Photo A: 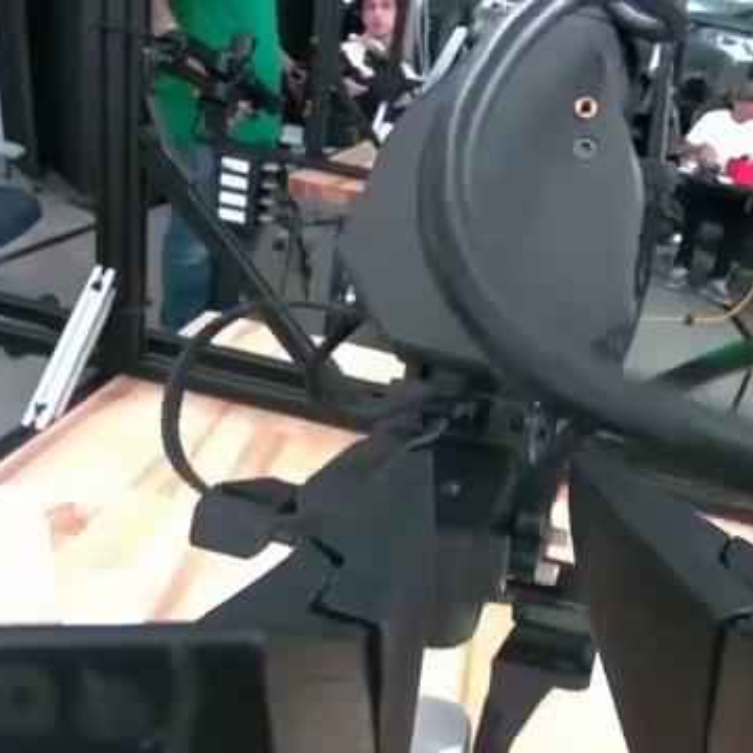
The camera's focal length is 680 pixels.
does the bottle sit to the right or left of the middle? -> left
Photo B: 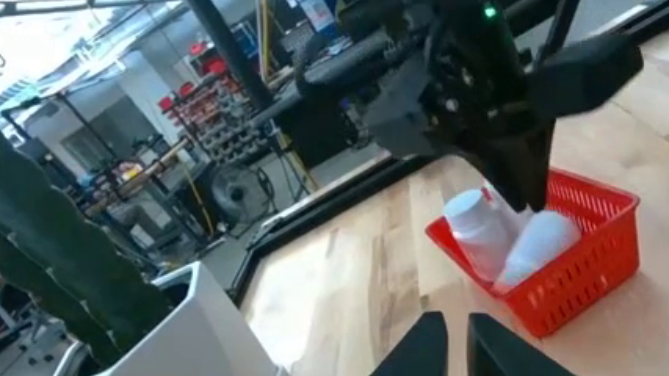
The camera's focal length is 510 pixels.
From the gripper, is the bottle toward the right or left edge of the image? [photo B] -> right
